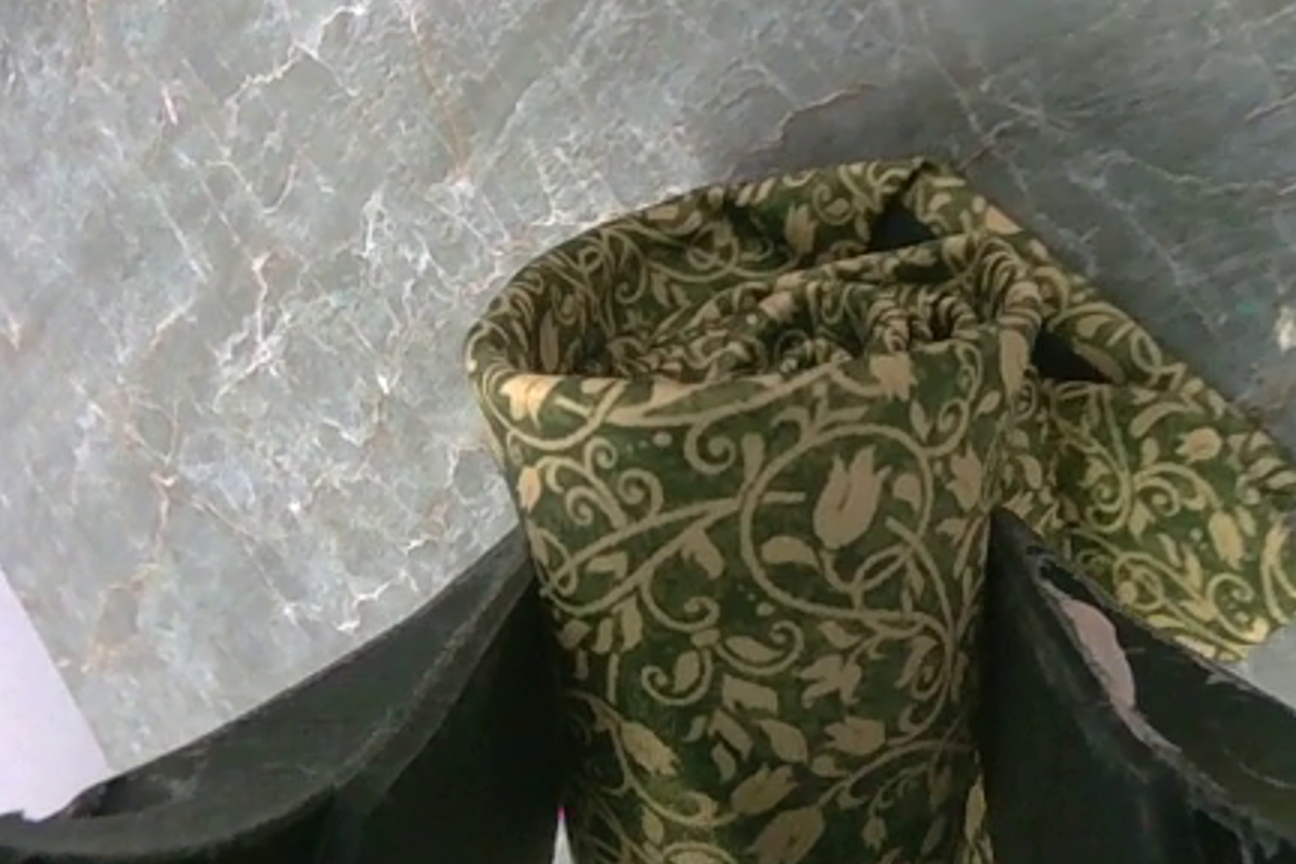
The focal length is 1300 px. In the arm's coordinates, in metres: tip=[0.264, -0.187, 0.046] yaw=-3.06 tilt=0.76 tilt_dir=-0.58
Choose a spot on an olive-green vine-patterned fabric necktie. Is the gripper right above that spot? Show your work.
Olive-green vine-patterned fabric necktie: at (850, 283)
Going straight down, the gripper lands at: (929, 424)
Offset right in the image ~ 0.001 m
Offset up in the image ~ 0.027 m
Image right, in the arm's axes = (cos(yaw), sin(yaw)) = (cos(-3.06), sin(-3.06)) = (-0.997, -0.082)
Image up, in the arm's axes = (-sin(yaw), cos(yaw)) = (0.082, -0.997)
Move = offset right * image right + offset up * image up = 0.001 * (-0.997, -0.082) + 0.027 * (0.082, -0.997) = (0.001, -0.027) m
New position = tip + move = (0.264, -0.187) + (0.001, -0.027) = (0.265, -0.214) m
Length of the move = sqrt(0.001**2 + (-0.027)**2) = 0.027 m
Lined up (within 0.02 m)? 0.027 >= 0.02, so no
